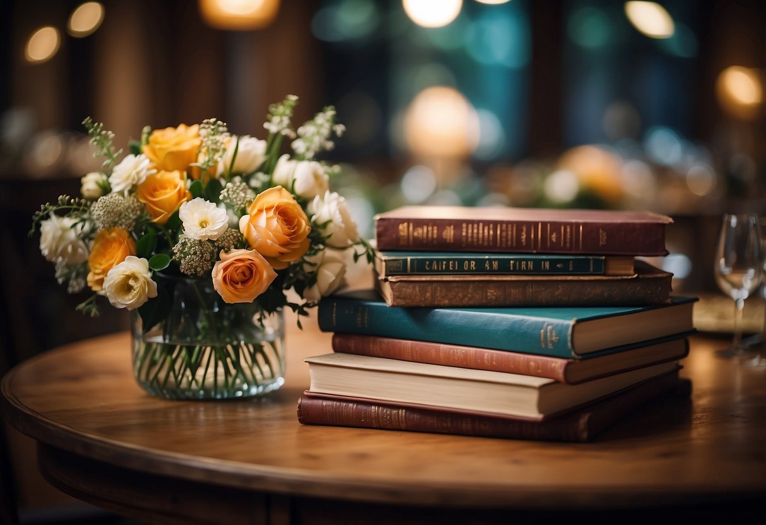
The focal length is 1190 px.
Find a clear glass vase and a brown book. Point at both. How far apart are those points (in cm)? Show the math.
Clear glass vase: pixel (209, 347), depth ≈ 93.1 cm
Brown book: pixel (487, 423), depth ≈ 84.3 cm
Difference in the image plane ≈ 21.5 cm
Depth difference = 93.1 − 84.3 = 8.8 cm
Total distance = √(difference in the image plane² + depth difference²) = √(21.5² + 8.8²) = 23.2 cm
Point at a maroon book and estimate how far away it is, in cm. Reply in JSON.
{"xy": [521, 231], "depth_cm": 90.7}
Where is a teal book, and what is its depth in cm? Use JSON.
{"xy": [510, 324], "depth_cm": 85.6}
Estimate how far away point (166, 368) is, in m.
0.947
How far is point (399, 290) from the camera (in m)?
0.896
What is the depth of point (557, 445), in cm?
82.9
